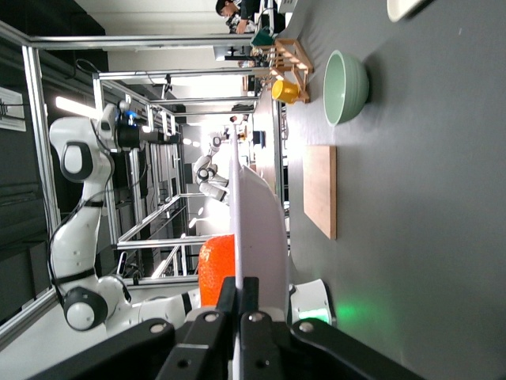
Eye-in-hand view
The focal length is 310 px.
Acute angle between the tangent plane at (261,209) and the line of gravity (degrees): 26
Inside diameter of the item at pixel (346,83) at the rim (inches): 5
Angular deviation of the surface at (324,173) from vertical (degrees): 88
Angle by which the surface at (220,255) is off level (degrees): 82
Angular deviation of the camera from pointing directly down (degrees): 88
